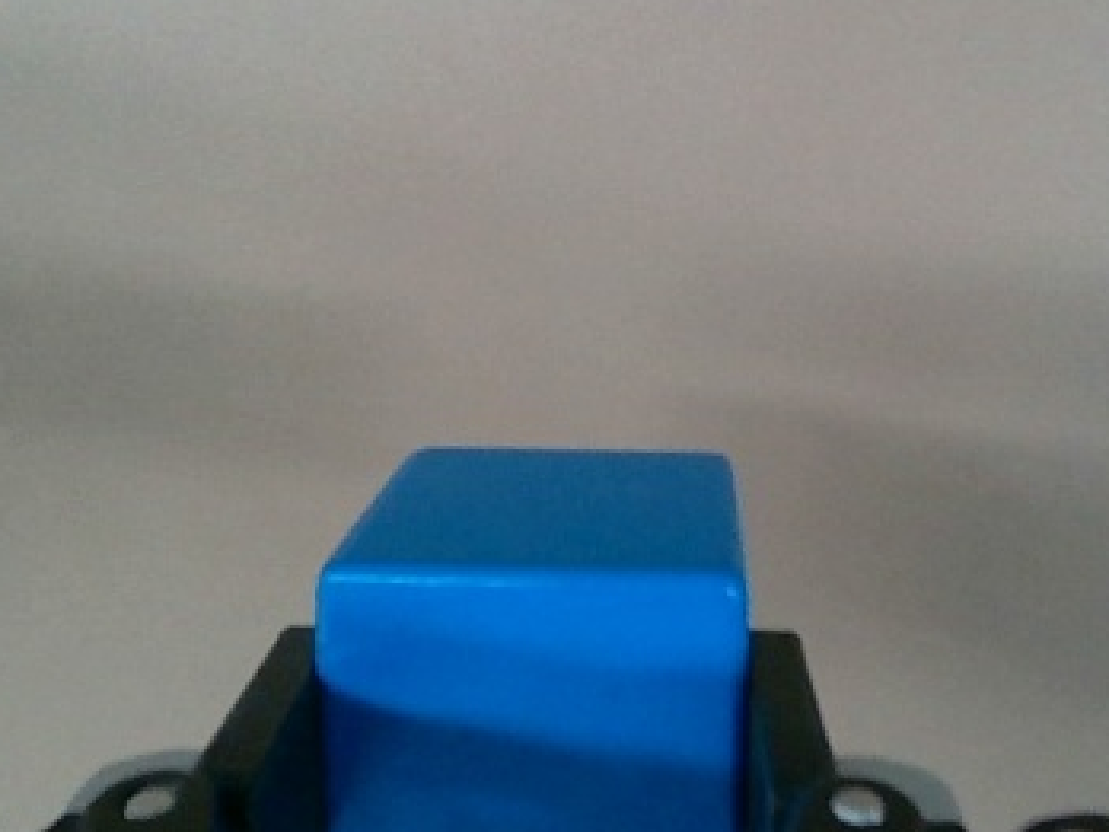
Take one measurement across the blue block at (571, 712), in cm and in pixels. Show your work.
Actual span ≈ 4.7 cm
Opposite edges: (323, 712), (744, 712)
Apparent span = 744 − 323 = 421 px
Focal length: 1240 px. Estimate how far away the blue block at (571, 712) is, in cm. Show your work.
Depth = focal length × actual span ÷ apparent span = 1240 × 4.7 ÷ 421 = 13.8 cm
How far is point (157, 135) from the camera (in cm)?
34.7
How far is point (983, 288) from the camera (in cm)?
33.8
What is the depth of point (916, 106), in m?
0.33
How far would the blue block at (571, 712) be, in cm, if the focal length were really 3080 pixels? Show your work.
Depth = focal length × actual span ÷ apparent span = 3080 × 4.7 ÷ 421 = 34.4 cm
